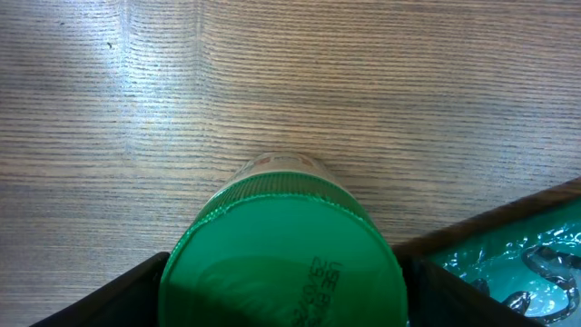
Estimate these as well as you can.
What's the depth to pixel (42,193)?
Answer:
The distance between the lens and pixel (42,193) is 16.0 centimeters.
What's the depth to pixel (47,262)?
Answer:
The distance between the lens and pixel (47,262) is 16.6 centimeters.
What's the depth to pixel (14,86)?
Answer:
The distance between the lens and pixel (14,86) is 15.2 centimeters.
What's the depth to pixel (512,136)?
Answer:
The distance between the lens and pixel (512,136) is 15.5 centimeters.
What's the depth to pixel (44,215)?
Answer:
The distance between the lens and pixel (44,215) is 16.2 centimeters.
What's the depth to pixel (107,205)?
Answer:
The distance between the lens and pixel (107,205) is 16.1 centimeters.
